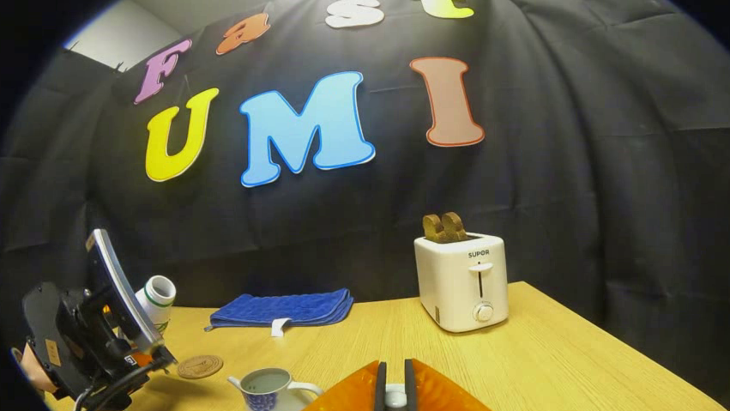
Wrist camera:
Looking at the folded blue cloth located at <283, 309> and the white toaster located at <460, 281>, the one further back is the folded blue cloth.
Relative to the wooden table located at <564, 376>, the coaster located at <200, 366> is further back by 14.2 centimetres.
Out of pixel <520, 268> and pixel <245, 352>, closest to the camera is pixel <245, 352>.
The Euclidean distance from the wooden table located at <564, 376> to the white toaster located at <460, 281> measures 22.8 centimetres.
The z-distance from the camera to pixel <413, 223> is 66.9 centimetres.
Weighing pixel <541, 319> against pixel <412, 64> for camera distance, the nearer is pixel <541, 319>.
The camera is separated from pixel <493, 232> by 64.0 centimetres.
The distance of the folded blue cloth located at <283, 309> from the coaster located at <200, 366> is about 27.3 centimetres.
